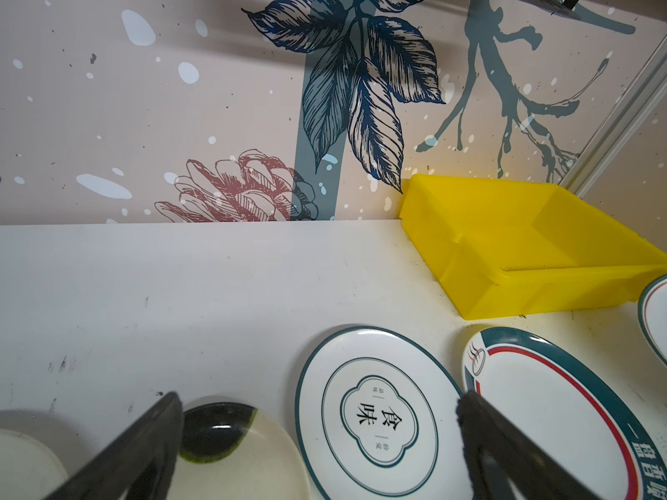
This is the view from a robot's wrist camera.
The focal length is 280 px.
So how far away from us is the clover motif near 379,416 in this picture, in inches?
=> 11.4 in
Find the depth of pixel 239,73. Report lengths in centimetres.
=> 36.5 cm
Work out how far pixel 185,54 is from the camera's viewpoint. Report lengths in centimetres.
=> 33.4 cm
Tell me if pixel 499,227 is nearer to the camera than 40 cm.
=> no
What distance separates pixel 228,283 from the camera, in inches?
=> 14.6 in
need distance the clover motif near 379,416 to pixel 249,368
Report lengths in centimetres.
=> 14.2 cm
